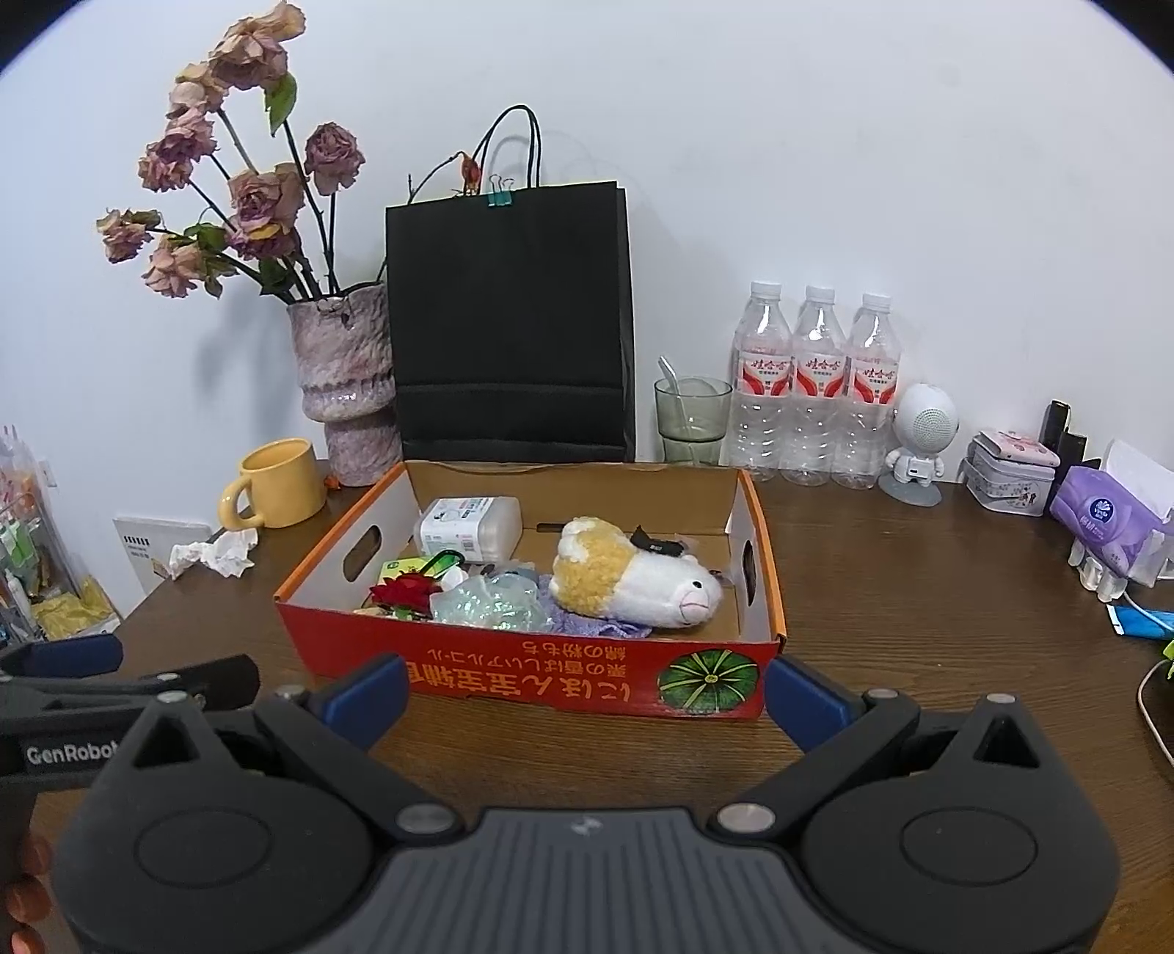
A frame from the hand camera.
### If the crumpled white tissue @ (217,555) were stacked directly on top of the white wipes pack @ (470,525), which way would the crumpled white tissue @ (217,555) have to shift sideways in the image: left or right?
right

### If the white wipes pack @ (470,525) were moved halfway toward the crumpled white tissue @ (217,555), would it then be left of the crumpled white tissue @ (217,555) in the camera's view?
no

